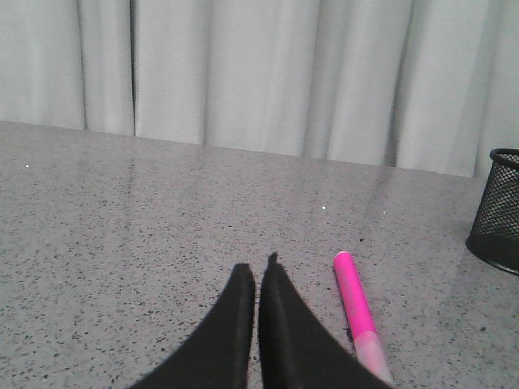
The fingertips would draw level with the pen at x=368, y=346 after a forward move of 8.5 cm.
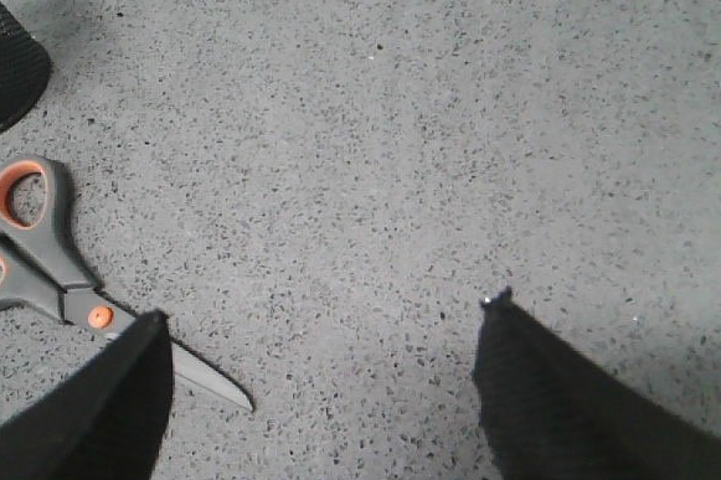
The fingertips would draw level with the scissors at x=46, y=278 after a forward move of 15.7 cm.
